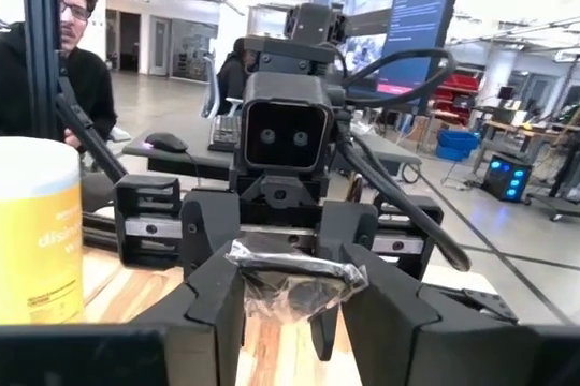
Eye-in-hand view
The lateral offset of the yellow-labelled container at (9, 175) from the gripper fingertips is 218mm to the left.
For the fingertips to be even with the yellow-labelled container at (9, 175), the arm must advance 178mm.
